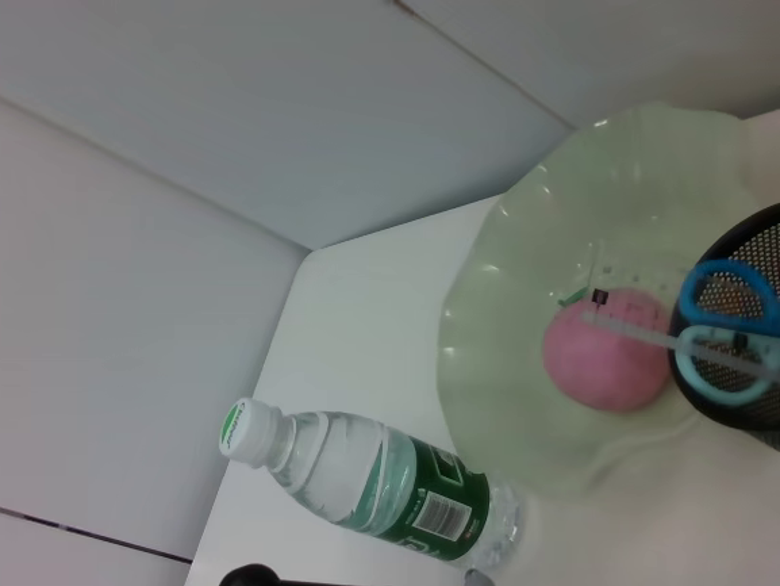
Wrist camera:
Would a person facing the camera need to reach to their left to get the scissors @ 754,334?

Yes

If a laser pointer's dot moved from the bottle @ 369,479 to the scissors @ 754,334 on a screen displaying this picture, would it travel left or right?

Right

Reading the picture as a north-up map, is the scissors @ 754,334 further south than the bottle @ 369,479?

No

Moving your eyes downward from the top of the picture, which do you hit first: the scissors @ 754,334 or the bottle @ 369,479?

The scissors

